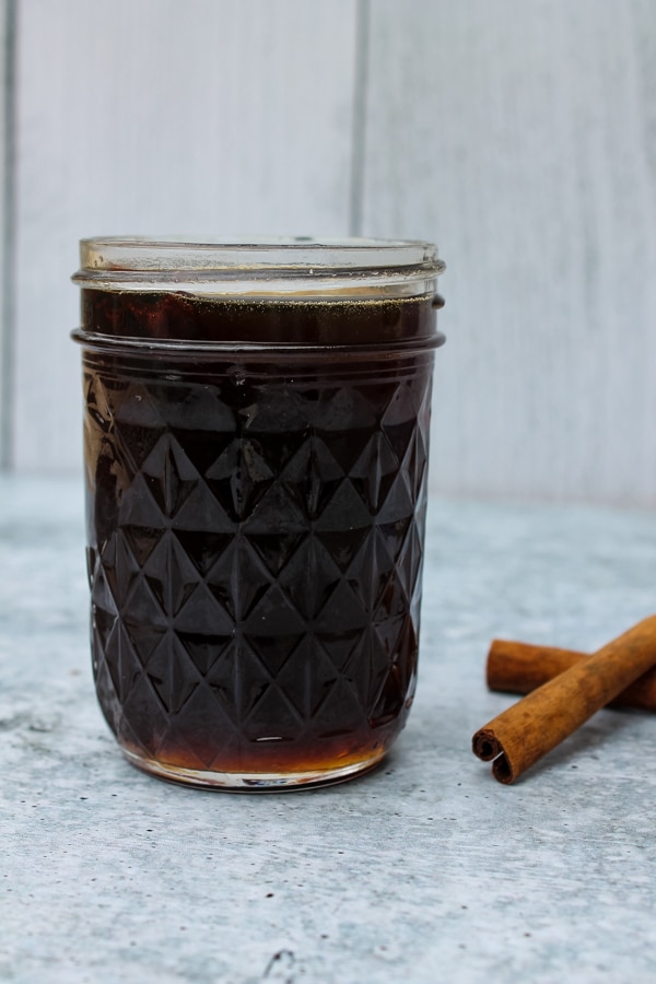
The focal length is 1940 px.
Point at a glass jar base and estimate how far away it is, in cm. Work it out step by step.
Location: (253, 779)
Endpoints: (130, 763), (373, 768)
Span in pixels = √((373 − 130)² + (768 − 763)²) = 243 px
Real span ≈ 4.6 cm
Depth = focal length × real span ÷ span in pixels = 1940 × 4.6 ÷ 243 = 36.7 cm
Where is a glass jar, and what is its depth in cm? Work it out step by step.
Location: (257, 500)
Endpoints: (253, 788), (257, 242)
Span in pixels = √((257 − 253)² + (788 − 242)²) = 546 px
Real span ≈ 10.1 cm
Depth = focal length × real span ÷ span in pixels = 1940 × 10.1 ÷ 546 = 35.9 cm
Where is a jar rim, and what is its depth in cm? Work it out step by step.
Location: (259, 266)
Endpoints: (82, 262), (443, 269)
Span in pixels = √((443 − 82)² + (269 − 262)²) = 361 px
Real span ≈ 6.5 cm
Depth = focal length × real span ÷ span in pixels = 1940 × 6.5 ÷ 361 = 34.9 cm
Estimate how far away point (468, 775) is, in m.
0.39
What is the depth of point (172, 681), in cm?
36.7
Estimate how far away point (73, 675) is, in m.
0.45
